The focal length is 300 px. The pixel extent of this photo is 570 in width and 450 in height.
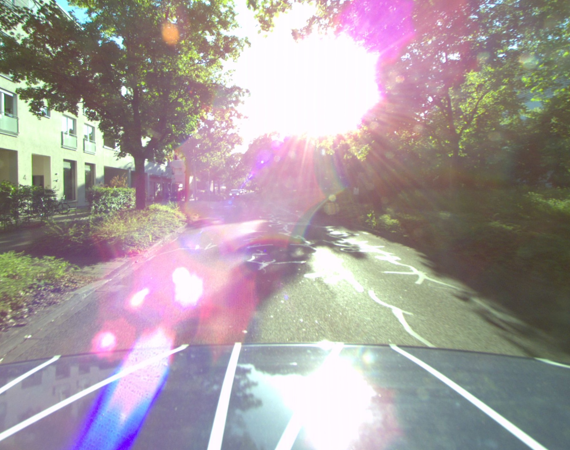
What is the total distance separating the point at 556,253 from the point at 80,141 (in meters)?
25.0

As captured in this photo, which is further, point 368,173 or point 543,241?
point 368,173

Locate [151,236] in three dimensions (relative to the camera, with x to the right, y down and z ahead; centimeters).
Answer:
(-401, 35, 854)

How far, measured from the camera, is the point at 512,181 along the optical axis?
4112 cm

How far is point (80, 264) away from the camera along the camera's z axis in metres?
6.27

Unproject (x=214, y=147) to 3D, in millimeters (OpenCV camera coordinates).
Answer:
(-5656, -6034, 22577)

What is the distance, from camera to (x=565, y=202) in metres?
13.2

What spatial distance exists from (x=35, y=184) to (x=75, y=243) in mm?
17170

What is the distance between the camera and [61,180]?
1777 centimetres

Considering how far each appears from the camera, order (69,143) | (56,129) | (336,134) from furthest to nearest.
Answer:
(336,134) > (69,143) > (56,129)

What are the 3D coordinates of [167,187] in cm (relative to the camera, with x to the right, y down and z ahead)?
(-1915, -603, 4589)

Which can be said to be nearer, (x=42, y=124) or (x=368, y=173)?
(x=42, y=124)

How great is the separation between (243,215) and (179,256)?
449 inches

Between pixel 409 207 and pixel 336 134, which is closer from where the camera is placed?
pixel 409 207

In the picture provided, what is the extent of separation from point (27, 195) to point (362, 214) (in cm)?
1363

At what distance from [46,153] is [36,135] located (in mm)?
1281

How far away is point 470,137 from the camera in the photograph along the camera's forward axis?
27.2 meters

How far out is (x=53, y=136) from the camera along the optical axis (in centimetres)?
1671

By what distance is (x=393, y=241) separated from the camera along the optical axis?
32.7ft

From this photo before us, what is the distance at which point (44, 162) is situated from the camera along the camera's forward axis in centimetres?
1647

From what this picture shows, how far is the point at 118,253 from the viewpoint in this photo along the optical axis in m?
6.77

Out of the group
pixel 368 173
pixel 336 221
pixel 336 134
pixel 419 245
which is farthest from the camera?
pixel 336 134

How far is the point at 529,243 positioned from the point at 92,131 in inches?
1044
